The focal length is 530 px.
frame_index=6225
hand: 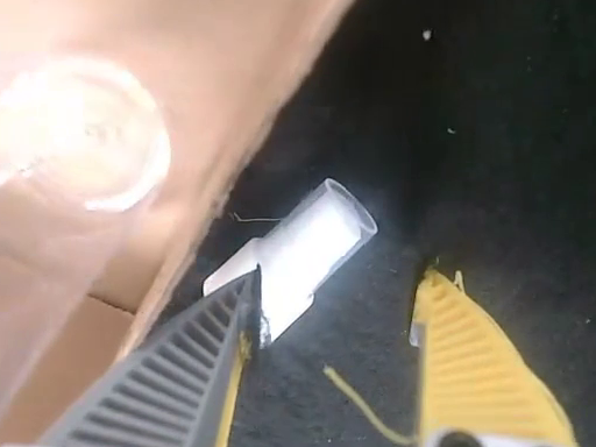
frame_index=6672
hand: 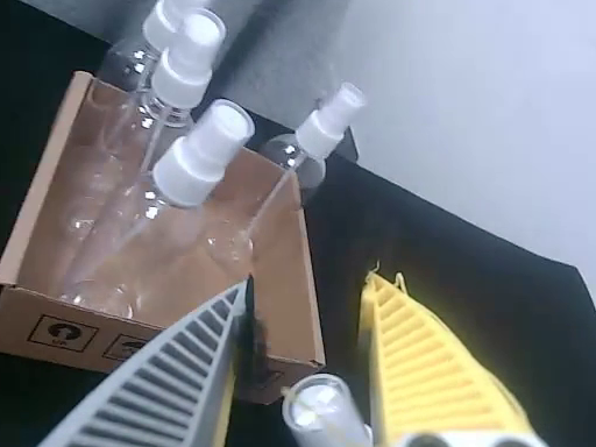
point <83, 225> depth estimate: 0.306 m.
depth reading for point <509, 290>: 0.583 m.
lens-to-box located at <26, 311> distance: 0.221 m.
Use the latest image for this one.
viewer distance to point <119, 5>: 0.455 m.
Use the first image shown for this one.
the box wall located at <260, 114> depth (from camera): 0.131 m.
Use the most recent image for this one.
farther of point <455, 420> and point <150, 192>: Point <150, 192>.
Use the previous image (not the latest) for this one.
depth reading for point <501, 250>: 0.141 m.
